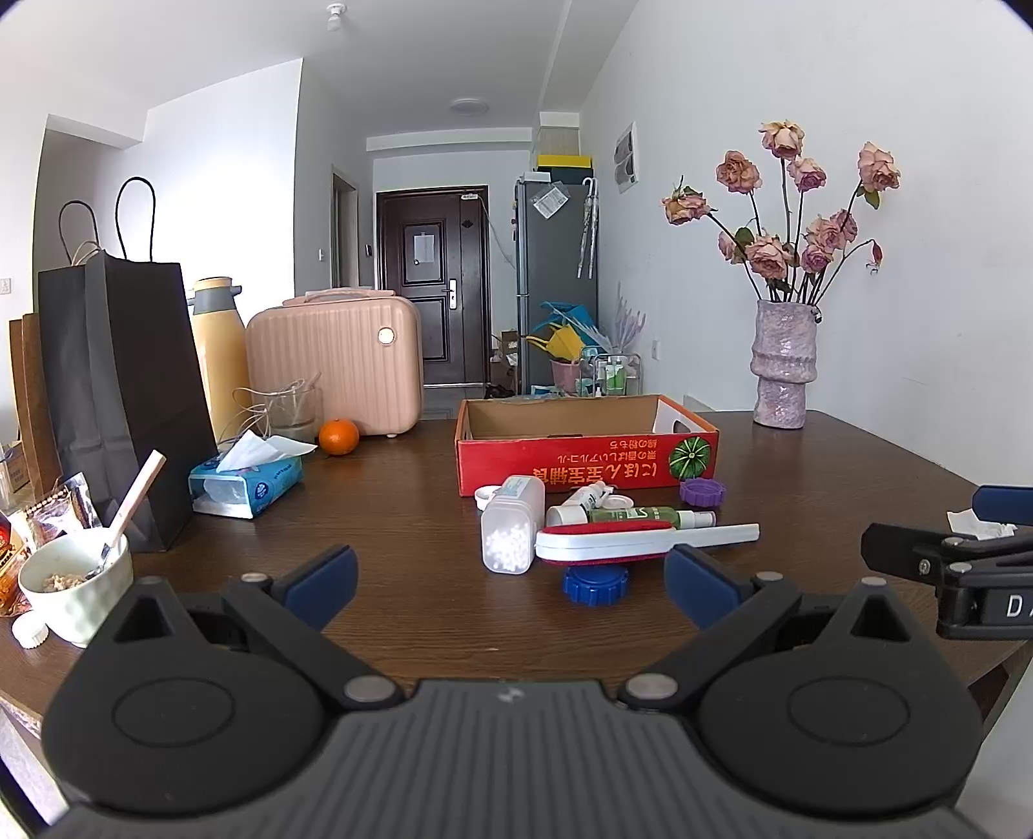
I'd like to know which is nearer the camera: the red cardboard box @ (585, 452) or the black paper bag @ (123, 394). the black paper bag
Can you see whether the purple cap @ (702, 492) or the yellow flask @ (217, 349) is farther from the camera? the yellow flask
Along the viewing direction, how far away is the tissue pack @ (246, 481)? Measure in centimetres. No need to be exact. 49 cm
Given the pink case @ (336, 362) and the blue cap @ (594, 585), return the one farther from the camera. the pink case
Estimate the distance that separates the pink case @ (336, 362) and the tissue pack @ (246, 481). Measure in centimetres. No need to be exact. 31 cm
